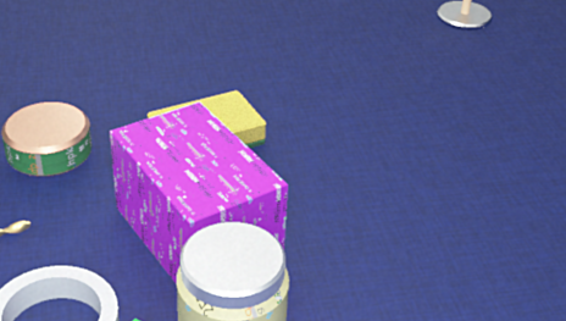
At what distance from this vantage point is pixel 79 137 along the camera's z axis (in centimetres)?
81.4

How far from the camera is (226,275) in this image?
518 mm

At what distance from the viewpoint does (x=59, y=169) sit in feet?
2.66

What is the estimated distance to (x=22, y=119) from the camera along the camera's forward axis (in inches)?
32.69

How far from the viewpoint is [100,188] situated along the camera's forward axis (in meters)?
0.81

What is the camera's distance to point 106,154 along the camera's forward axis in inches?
33.41

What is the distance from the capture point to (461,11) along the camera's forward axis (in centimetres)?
110.3

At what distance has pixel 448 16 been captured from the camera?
1095 millimetres

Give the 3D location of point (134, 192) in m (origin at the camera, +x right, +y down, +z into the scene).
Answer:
(-0.127, 0.027, 0.727)

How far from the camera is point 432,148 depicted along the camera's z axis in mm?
882
